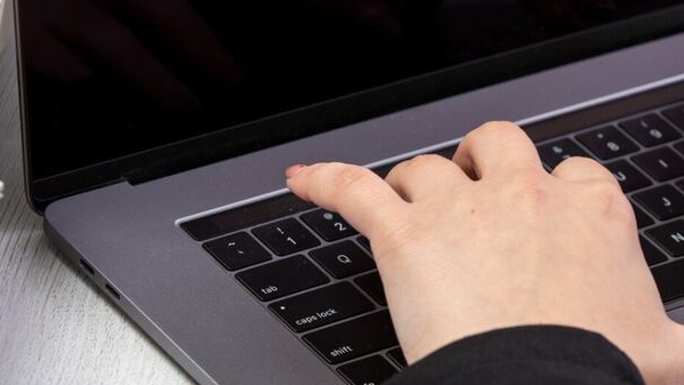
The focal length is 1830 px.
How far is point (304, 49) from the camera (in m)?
0.68
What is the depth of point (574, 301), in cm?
57.6
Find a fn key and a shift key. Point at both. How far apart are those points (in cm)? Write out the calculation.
Fn key: pixel (368, 373), depth ≈ 59.3 cm
Shift key: pixel (354, 337), depth ≈ 60.4 cm
Difference in the image plane ≈ 1.2 cm
Depth difference = 60.4 − 59.3 = 1.1 cm
Straight-line distance = √(difference in the image plane² + depth difference²) = √(1.2² + 1.1²) = 1.6 cm
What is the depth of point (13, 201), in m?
0.67
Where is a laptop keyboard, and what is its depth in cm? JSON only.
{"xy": [646, 167], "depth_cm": 69.2}
